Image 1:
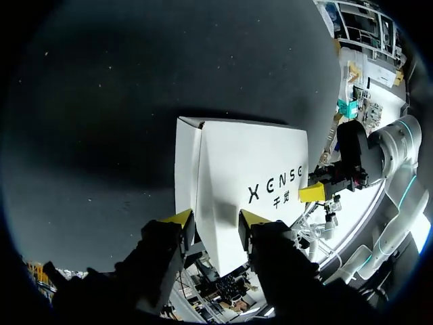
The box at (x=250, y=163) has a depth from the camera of 12.7 cm.
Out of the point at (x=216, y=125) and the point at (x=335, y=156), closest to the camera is the point at (x=216, y=125).
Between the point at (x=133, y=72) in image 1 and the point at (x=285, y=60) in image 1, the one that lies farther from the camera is the point at (x=285, y=60) in image 1.
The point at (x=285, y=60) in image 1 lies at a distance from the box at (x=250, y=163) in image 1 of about 17.0 cm.
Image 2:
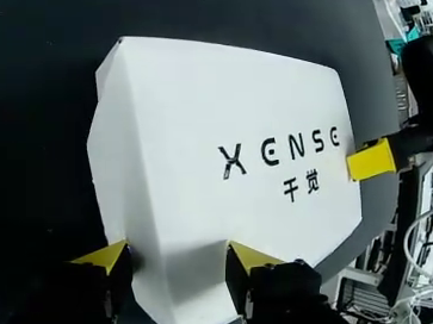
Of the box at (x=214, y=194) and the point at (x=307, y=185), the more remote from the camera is the point at (x=307, y=185).
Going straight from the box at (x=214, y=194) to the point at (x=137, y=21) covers 11.4 cm.
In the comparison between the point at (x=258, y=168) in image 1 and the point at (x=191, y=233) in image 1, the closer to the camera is the point at (x=191, y=233) in image 1.
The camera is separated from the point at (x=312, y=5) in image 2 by 26.1 cm.
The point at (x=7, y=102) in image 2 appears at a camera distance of 9.2 cm.
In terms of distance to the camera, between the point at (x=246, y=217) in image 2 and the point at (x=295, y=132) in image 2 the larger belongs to the point at (x=295, y=132) in image 2.
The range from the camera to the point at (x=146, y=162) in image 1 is 11.9 cm.
